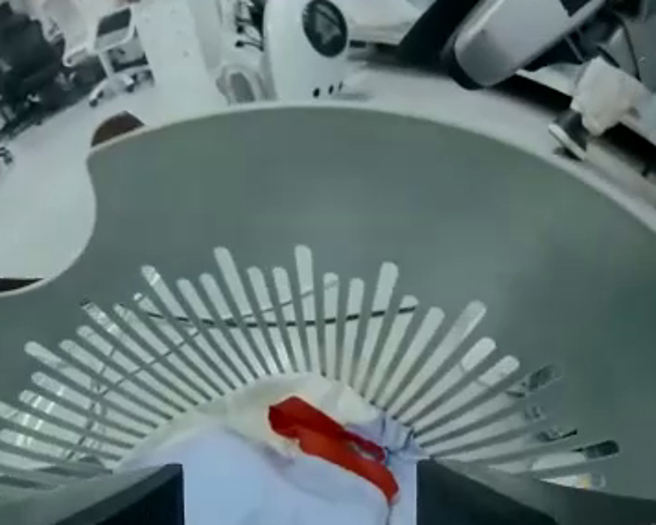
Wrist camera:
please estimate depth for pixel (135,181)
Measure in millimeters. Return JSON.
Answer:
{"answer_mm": 98}
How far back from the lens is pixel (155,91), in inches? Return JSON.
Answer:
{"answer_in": 57.0}
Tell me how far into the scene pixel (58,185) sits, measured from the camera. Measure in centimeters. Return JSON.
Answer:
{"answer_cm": 77.9}
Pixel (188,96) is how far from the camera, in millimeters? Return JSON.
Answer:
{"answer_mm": 1212}
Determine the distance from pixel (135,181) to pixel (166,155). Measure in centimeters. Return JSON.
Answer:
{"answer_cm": 1.8}
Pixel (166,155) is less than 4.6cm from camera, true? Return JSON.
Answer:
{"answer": false}
